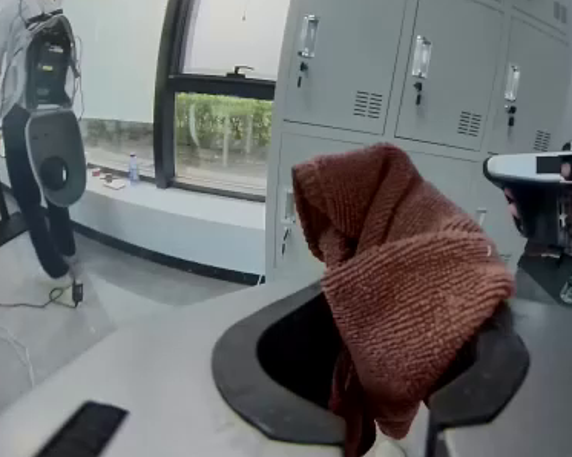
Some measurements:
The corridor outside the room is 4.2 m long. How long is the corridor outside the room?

The corridor outside the room is 4.2 m long.

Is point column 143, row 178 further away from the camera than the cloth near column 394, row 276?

yes

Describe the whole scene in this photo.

A close view from a gripper shows a bunched reddish-brown cloth in an indoor room. Behind it are grey metal lockers, a window with green hedges outside, and a low white ledge with a few small items on it. On the left, a dark and grey machine with exposed wiring stands above a grey floor with cables on it.

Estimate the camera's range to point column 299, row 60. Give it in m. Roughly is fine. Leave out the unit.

0.45

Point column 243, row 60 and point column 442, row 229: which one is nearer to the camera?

point column 442, row 229

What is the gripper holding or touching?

A reddish-brown cloth

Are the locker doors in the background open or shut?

Shut

